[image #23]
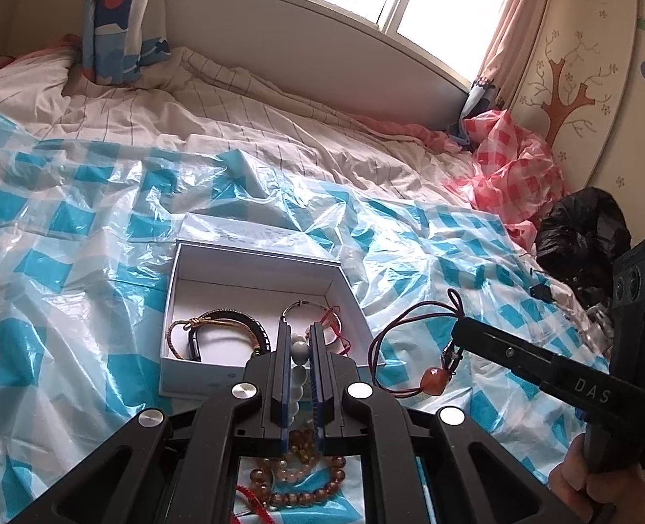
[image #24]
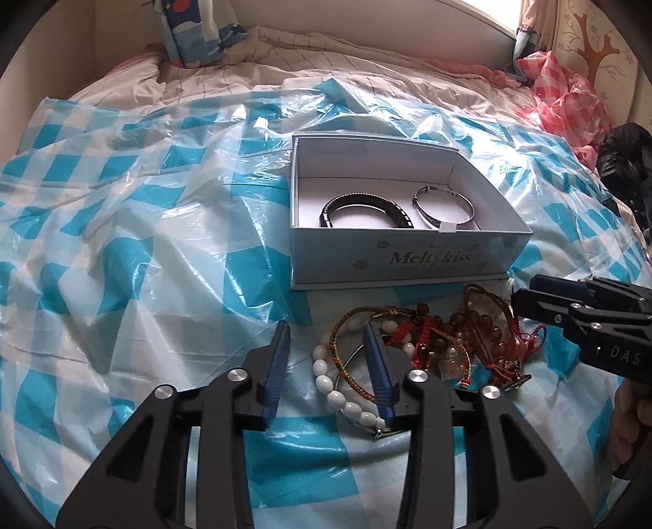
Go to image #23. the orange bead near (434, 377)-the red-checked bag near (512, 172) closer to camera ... orange bead
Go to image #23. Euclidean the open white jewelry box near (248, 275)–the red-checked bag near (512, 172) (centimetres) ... 109
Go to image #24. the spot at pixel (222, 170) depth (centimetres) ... 22
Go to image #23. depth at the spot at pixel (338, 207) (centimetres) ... 51
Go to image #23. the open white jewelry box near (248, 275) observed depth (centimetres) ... 31
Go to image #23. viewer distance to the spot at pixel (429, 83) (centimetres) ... 110
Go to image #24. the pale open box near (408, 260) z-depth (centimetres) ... 15
